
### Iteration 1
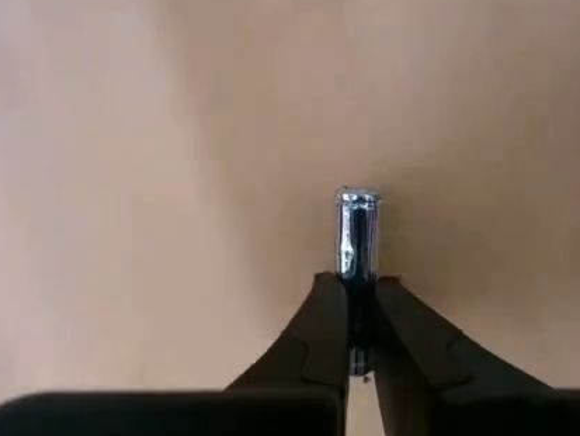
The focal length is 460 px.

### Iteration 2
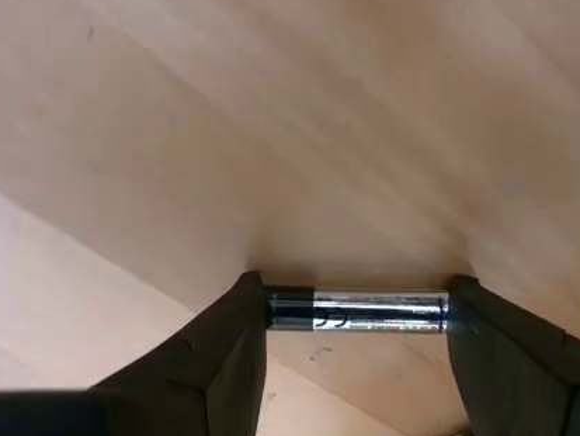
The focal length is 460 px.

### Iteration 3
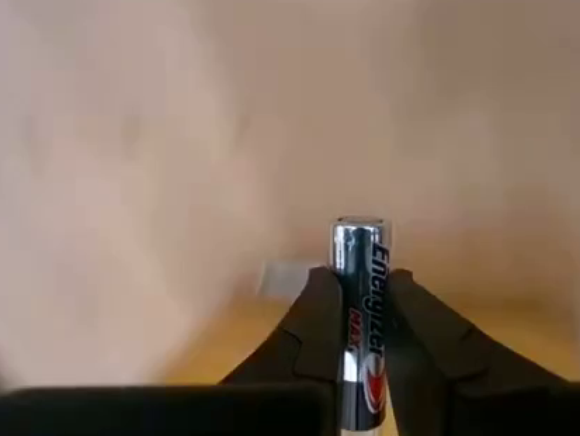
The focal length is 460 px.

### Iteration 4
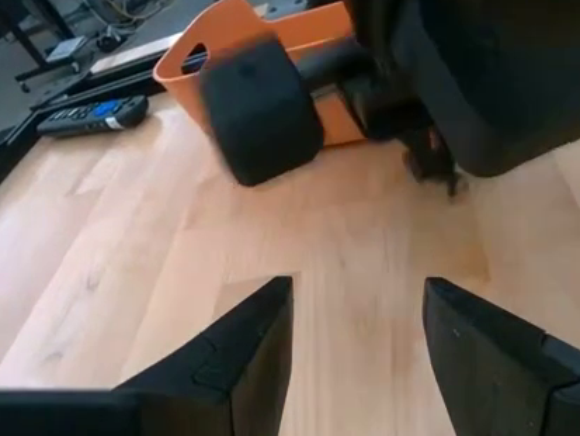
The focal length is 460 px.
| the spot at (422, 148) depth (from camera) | 0.205m |
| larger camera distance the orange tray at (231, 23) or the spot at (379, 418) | The orange tray at (231, 23) |
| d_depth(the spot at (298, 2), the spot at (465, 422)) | 0.387m |
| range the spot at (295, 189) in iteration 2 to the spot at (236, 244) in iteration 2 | 0.018m |
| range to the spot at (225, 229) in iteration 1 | 0.124m |
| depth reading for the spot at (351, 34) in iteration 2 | 0.075m |
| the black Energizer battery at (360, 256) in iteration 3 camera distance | 0.094m |
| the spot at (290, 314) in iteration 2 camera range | 0.098m |
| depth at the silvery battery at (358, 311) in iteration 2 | 0.099m |
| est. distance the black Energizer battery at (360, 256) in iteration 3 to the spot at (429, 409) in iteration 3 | 0.036m |
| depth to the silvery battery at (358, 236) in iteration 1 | 0.100m |
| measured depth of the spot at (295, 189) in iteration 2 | 0.089m |
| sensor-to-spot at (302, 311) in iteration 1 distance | 0.083m |
